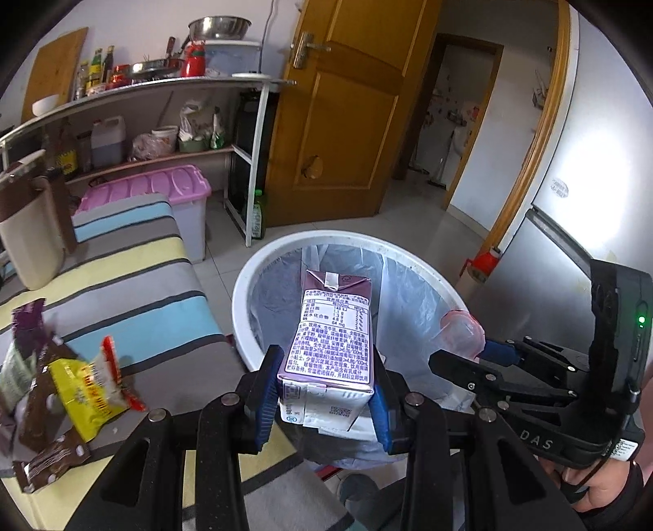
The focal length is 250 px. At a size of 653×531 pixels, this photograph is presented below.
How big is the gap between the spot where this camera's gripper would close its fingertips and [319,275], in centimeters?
4.0

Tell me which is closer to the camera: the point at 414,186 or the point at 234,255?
the point at 234,255

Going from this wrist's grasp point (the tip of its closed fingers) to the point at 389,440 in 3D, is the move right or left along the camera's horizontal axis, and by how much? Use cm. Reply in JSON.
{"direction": "right", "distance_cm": 2.0}

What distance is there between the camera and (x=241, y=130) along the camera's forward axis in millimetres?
964

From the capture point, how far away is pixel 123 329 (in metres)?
0.15

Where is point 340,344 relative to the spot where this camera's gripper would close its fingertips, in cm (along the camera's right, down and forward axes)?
(0.7, -1.1, -2.9)

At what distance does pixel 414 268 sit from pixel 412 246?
1282mm

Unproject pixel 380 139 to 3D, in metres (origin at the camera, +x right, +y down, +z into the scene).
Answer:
(0.322, -0.823, 1.212)

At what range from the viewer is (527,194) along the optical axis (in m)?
0.79

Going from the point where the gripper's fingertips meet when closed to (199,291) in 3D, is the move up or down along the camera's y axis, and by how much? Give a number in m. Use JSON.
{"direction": "up", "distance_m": 0.029}

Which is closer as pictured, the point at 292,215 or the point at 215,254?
the point at 215,254

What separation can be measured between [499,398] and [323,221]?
1.39m

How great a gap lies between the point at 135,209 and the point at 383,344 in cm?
40.7

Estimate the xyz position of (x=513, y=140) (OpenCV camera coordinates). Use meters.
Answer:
(1.654, -1.268, 1.435)

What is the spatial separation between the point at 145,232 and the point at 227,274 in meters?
0.73

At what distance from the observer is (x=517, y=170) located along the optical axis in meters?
1.53

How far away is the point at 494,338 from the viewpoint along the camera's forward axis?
2.023 ft

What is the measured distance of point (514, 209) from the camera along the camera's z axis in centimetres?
85.2

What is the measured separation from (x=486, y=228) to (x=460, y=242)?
56.1cm

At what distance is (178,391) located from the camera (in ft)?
0.44

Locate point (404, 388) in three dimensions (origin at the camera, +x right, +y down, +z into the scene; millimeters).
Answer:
(30, 38, 85)

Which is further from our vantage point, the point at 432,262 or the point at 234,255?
the point at 432,262

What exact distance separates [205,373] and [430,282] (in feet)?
0.86

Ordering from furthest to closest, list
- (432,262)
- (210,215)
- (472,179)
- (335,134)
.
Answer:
(472,179), (432,262), (210,215), (335,134)

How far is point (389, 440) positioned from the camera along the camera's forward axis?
0.209 ft

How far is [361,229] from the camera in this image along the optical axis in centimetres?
146.7

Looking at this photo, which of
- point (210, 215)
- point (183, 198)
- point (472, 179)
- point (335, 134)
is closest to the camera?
point (183, 198)
